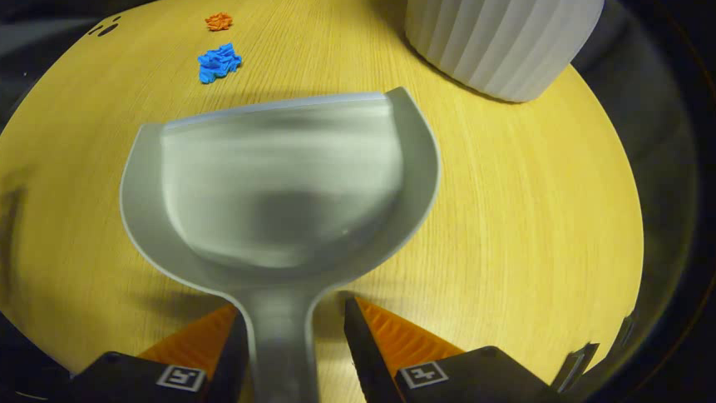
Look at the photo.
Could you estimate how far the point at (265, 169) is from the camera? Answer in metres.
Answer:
0.166
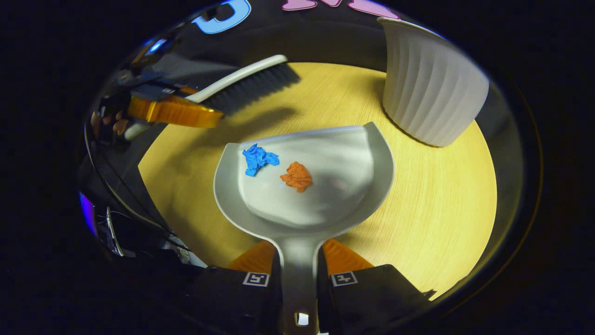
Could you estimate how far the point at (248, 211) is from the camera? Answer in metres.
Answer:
0.154
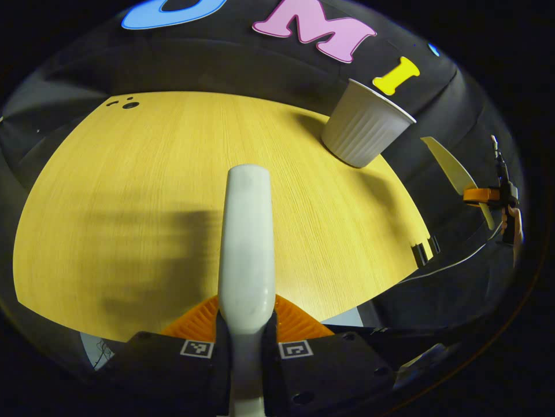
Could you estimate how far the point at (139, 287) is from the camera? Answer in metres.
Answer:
0.152
